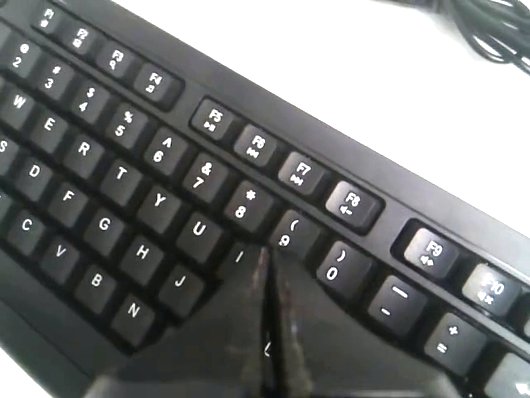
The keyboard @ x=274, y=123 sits 0.06m from the gripper's fingertips.
